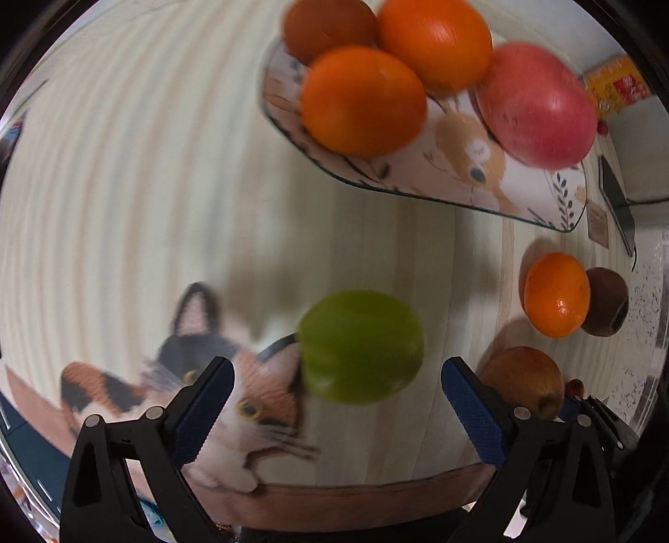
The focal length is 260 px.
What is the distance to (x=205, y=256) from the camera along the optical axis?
0.137 m

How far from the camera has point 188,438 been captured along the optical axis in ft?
0.200

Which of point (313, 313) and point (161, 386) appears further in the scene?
point (161, 386)

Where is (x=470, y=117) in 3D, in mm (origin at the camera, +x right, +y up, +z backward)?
(100, 123, -142)

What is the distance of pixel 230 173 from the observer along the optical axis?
0.135 metres

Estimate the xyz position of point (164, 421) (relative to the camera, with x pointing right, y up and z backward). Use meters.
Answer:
(-0.054, -0.043, -0.058)

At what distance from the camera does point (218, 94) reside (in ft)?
0.425

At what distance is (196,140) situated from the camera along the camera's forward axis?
0.131 metres

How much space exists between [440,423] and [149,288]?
0.224 metres

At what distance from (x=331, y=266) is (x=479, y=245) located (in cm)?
10.3

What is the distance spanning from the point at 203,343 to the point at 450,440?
7.74 inches

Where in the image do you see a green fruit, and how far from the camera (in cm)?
(361, 346), 10.0 cm

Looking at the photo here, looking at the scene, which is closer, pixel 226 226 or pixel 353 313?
pixel 353 313

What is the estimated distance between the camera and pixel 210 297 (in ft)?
0.454

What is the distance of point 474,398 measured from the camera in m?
0.077

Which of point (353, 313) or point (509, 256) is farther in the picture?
point (509, 256)

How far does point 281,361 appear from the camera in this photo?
145mm

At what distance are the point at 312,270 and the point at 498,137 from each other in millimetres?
162
